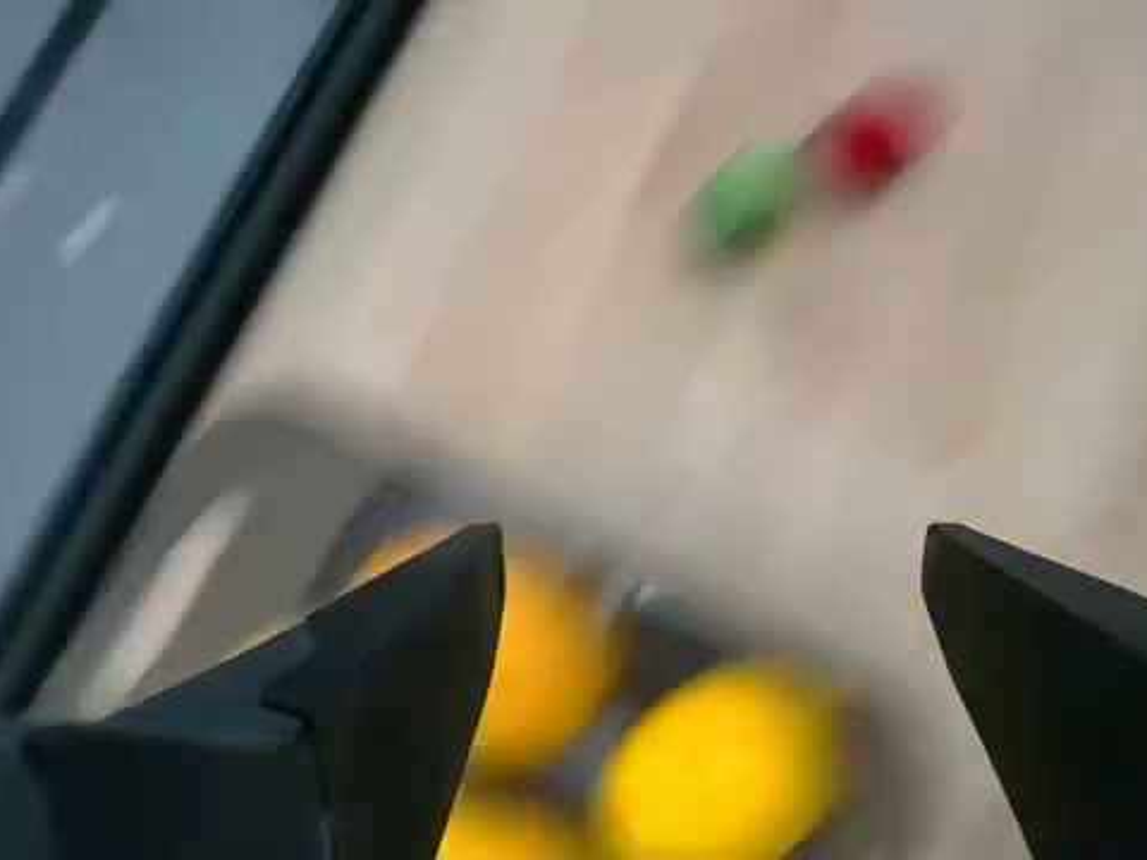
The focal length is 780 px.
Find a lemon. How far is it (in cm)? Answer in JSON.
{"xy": [722, 775], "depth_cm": 19.7}
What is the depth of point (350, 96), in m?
0.294
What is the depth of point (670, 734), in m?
0.204
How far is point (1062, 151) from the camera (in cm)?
27.8
